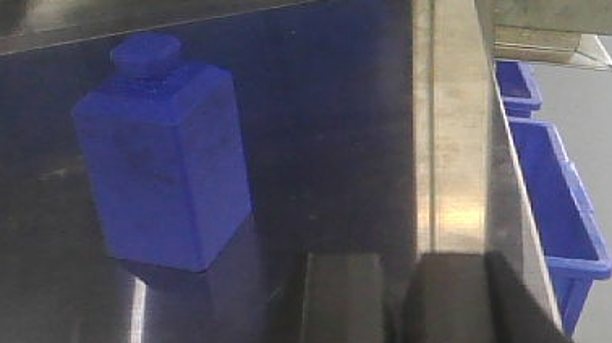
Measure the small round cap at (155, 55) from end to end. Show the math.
True size ~ 2.5 cm
Opposite edges: (110, 55), (180, 55)
Apparent size = 180 - 110 = 70 px
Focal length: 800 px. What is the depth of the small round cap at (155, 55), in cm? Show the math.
Distance = focal length * true size / apparent size = 800 * 2.5 / 70 = 28.6 cm
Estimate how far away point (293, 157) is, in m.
0.399
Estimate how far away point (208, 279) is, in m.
0.320
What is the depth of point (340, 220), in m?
0.349
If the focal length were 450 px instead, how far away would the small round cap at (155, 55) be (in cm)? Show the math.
Distance = focal length * true size / apparent size = 450 * 2.5 / 70 = 16.1 cm
